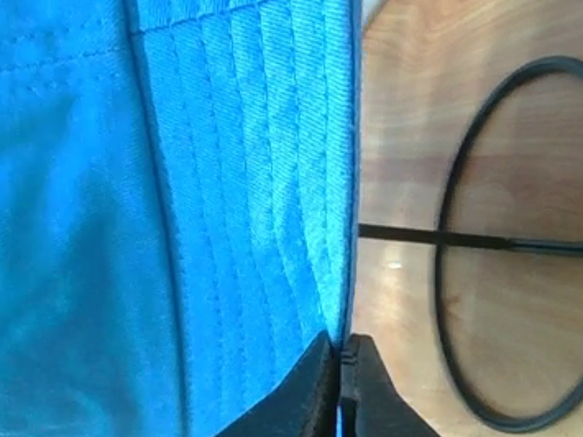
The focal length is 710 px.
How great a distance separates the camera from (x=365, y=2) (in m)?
0.473

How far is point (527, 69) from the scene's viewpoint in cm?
27.8

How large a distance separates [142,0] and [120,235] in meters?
0.051

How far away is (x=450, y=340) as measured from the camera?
1.040 feet

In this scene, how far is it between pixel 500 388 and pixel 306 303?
5.95 inches

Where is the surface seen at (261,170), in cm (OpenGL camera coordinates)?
(-0.6, 1.0, -15.5)

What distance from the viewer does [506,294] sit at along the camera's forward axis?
0.275 meters

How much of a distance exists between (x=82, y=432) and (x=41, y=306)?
0.036m

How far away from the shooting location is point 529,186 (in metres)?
0.269

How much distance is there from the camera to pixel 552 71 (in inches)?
10.41

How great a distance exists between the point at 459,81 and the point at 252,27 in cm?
21.6

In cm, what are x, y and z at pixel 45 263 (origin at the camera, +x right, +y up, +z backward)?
(-5.5, -1.1, -16.7)

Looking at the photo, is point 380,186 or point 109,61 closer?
point 109,61

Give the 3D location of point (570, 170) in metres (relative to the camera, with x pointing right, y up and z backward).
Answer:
(0.100, 0.018, -0.245)

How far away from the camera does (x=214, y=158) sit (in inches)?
6.25

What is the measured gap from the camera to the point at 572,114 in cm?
24.8

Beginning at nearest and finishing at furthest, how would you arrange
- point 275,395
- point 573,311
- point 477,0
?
1. point 275,395
2. point 573,311
3. point 477,0

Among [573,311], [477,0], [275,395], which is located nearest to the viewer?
[275,395]

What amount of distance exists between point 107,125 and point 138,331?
0.156 ft

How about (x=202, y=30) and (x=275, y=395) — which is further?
(x=202, y=30)

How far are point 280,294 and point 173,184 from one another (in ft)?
0.113

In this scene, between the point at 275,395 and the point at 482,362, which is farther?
the point at 482,362

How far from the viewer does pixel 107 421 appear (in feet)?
0.586
